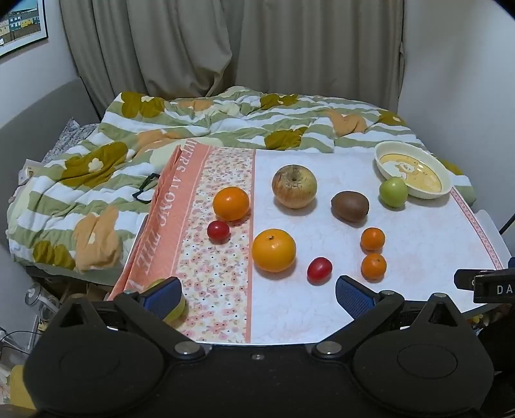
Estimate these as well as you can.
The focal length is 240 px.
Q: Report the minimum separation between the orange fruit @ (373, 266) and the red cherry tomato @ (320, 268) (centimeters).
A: 4.3 centimetres
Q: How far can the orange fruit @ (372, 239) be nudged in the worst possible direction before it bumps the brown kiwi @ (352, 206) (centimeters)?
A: 3.1 centimetres
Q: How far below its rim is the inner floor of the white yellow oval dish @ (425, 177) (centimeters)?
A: 2.9 centimetres
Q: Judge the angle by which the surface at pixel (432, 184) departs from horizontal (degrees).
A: 3°
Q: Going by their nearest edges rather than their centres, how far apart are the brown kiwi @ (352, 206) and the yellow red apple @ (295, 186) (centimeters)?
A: 3.1 centimetres
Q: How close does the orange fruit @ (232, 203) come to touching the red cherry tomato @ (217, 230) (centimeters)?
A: 1.5 centimetres
